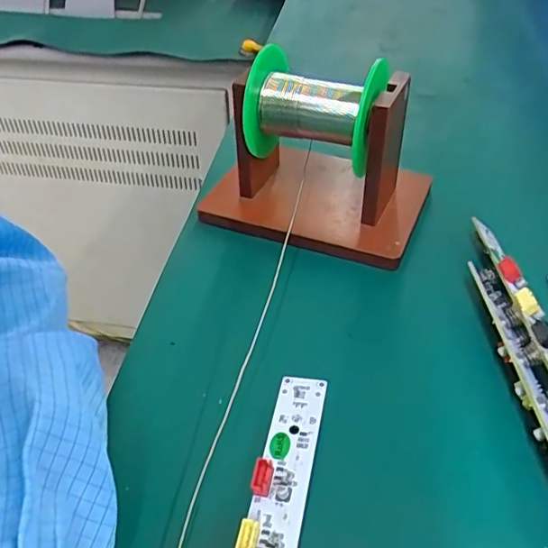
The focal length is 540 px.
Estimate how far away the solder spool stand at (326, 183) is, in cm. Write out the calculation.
Edges: (234, 129), (432, 180)
True size ≈ 13.2 cm
Apparent size = √((432 - 234)² + (180 - 129)²) = 204 px
Distance = focal length · true size / apparent size = 540 · 13.2 / 204 = 34.9 cm
